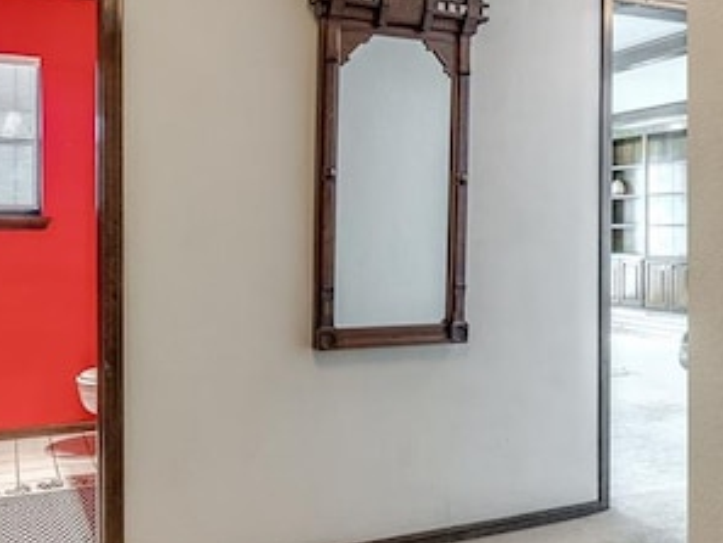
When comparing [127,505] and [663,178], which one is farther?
[663,178]

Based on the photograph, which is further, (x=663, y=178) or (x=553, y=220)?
(x=663, y=178)

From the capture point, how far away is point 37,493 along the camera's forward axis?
3.50m

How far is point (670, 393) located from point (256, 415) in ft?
13.2

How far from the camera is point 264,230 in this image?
2670mm

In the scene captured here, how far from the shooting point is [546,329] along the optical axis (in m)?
3.23

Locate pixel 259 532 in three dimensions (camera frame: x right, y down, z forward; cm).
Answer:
(-34, 86, 269)

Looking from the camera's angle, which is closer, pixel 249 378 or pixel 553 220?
pixel 249 378

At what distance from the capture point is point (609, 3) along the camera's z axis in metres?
3.29

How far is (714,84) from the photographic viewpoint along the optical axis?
1.81 meters

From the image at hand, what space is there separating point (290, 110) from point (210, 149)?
310mm

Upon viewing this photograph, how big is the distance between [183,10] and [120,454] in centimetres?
138

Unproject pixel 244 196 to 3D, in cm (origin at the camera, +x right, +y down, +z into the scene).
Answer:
(-38, -25, 263)

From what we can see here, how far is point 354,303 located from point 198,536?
0.92m

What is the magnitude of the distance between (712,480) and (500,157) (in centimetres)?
157

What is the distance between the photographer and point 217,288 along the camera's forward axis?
2.60m

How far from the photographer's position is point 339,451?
2827 millimetres

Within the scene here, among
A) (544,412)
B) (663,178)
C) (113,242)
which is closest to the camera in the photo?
(113,242)

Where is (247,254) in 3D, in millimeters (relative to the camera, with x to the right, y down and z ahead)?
(-377, -56, 2644)

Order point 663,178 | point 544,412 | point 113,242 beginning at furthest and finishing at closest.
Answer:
point 663,178
point 544,412
point 113,242

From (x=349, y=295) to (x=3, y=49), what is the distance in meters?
2.65

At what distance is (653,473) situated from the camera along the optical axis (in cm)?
395

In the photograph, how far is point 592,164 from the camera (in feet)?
10.8
